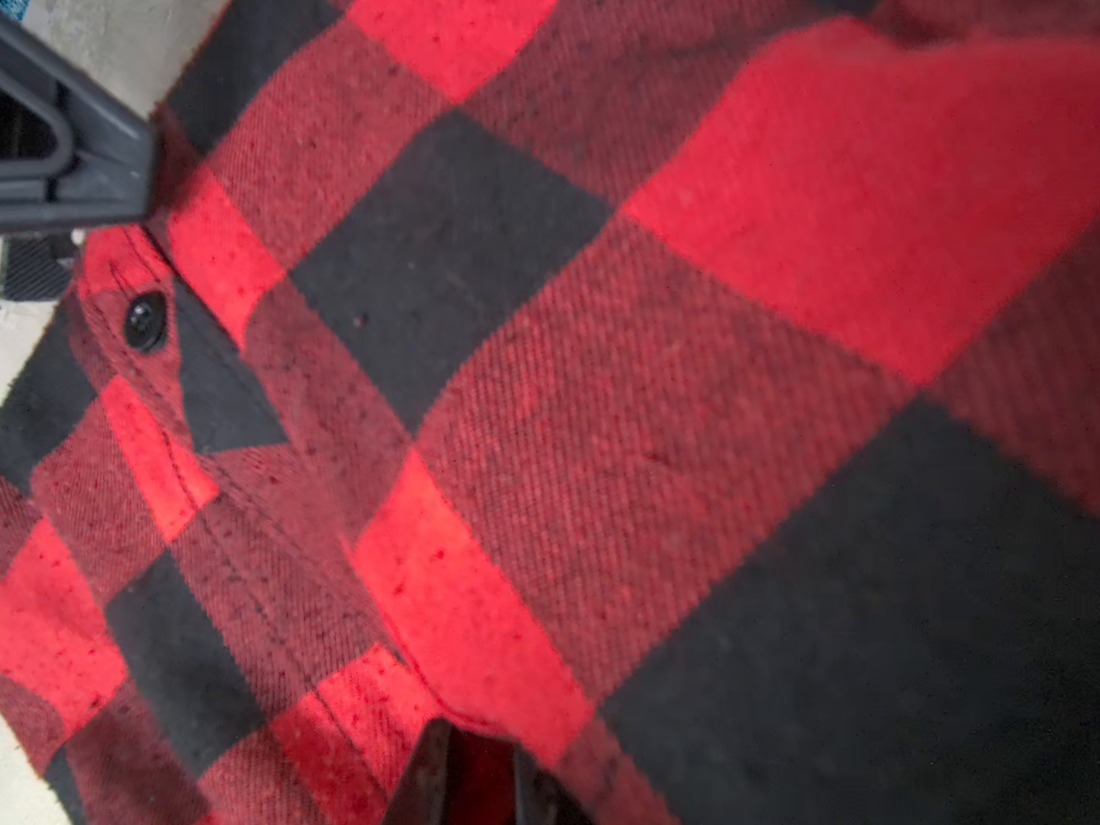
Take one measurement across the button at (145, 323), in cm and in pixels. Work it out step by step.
Physical span ≈ 1.3 cm
Edges: (145, 293), (145, 352)
Span in the image = 352 − 293 = 59 px
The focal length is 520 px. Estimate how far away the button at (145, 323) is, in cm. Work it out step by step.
Depth = focal length × physical span / span in the image = 520 × 1.3 / 59 = 11.5 cm
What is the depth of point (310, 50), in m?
0.103
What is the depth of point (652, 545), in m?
0.068
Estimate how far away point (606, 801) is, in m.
0.072
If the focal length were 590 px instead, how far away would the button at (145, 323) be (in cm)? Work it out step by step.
Depth = focal length × physical span / span in the image = 590 × 1.3 / 59 = 13.0 cm
